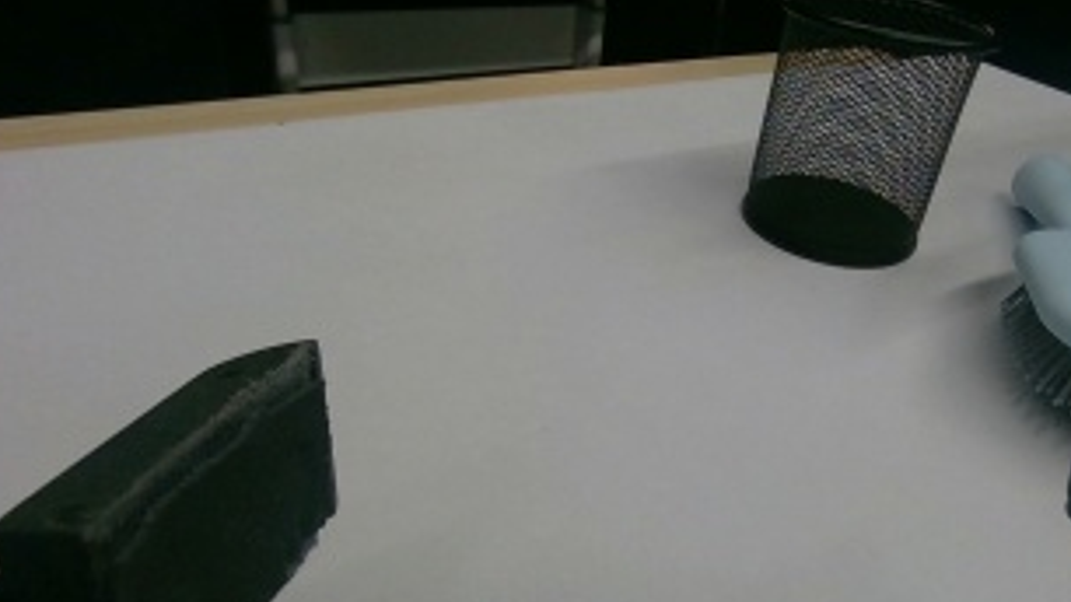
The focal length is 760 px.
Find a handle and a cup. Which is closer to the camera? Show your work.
Handle: at (1048, 190), depth ~ 36.4 cm
Cup: at (883, 50), depth ~ 28.2 cm
Compare the depths: 28.2 < 36.4
Closer: cup
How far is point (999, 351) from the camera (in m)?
0.290
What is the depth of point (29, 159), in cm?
32.0
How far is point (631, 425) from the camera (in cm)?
22.9
